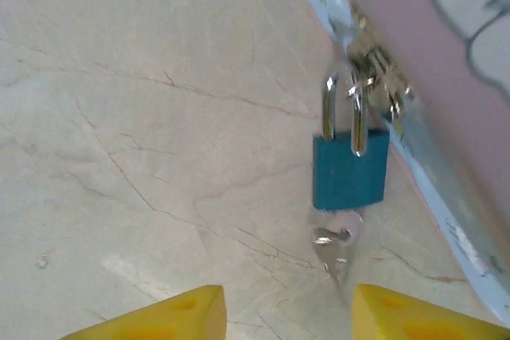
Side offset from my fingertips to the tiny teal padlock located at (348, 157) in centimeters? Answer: 2.0 to the right
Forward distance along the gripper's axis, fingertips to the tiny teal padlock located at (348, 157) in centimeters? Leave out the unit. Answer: 4.1
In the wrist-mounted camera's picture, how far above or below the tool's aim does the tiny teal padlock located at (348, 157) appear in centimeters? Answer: 2.2 up
